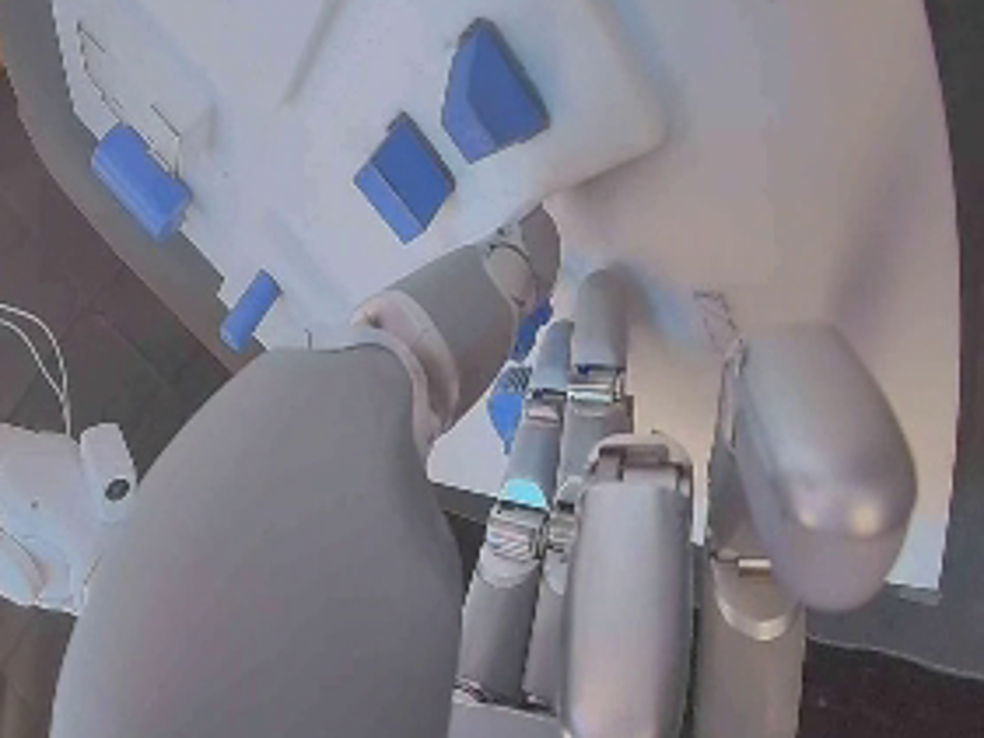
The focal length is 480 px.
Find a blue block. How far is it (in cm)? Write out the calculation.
Position in the image: (492, 106)
Endpoints: (456, 53), (511, 143)
Size in the image = sqrt((511 - 456)**2 + (143 - 53)**2) = 105 px
Physical size ~ 1.9 cm
Distance = focal length * physical size / size in the image = 480 * 1.9 / 105 = 8.7 cm
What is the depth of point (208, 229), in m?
0.29
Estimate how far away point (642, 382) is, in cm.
14.7
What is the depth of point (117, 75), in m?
0.16
